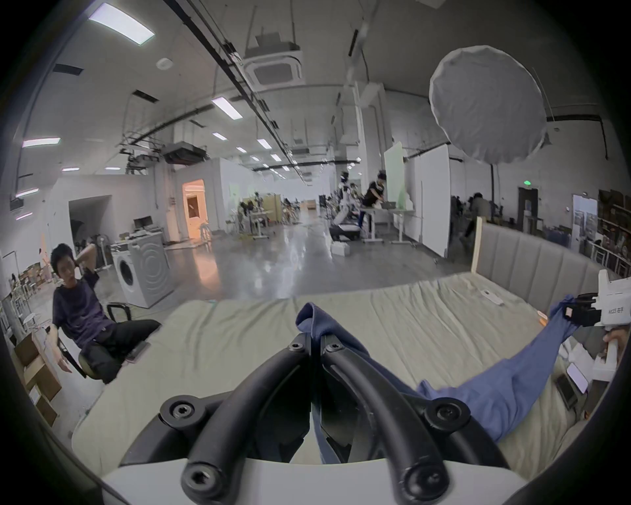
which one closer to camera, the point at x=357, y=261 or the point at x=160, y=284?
the point at x=160, y=284
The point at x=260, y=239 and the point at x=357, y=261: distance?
10.7ft
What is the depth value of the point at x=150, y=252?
5.7ft
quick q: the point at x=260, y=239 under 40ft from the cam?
yes
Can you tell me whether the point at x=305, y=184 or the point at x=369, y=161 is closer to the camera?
the point at x=369, y=161
